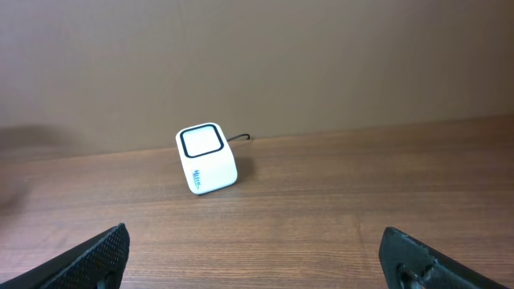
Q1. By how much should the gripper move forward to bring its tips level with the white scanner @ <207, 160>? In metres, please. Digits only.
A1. 0.326

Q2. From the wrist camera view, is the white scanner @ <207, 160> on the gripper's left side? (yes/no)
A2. Yes.

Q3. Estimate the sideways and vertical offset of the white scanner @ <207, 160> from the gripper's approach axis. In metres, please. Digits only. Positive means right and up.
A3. -0.083, -0.143

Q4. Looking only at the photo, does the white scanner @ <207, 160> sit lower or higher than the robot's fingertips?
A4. Higher.

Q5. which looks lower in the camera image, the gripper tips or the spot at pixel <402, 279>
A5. The spot at pixel <402, 279>.

